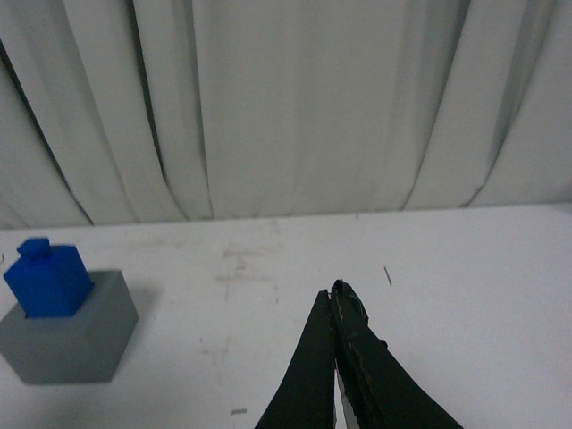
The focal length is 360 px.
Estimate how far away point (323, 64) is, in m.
0.458
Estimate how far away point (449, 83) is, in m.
0.473
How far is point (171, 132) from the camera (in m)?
0.499
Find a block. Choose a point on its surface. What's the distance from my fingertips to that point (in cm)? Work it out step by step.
Where the fingertips would meet: at (314, 298), depth ≈ 10.0 cm
Block: at (50, 283), depth ≈ 32.4 cm
Ahead = object depth - fingertip depth = 32.4 - 10.0 = 22.4 cm
Right of the fingertips ≈ -22.4 cm
Down from the fingertips ≈ 3.7 cm
Distance = √(ahead² + right² + down²) = √(22.4² + (-22.4)² + 3.7²) = 31.9 cm
